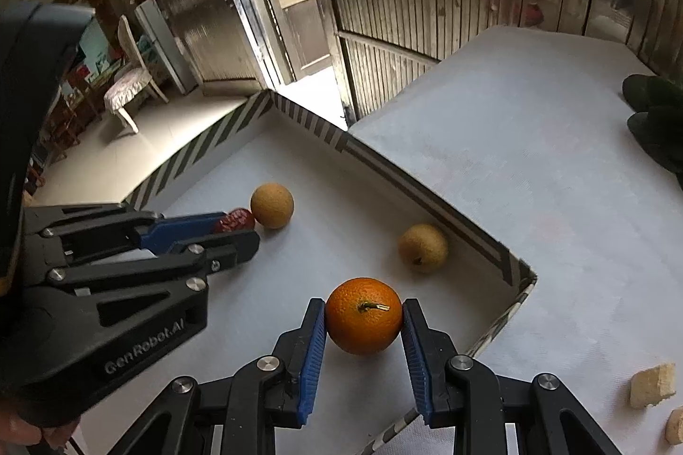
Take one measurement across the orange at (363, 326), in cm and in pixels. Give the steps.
True size: about 3.2 cm
Edges: (363, 277), (363, 356)
Size in the image = 356 - 277 = 79 px
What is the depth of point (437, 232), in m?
0.133
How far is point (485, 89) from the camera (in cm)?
22.2
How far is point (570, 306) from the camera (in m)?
0.124
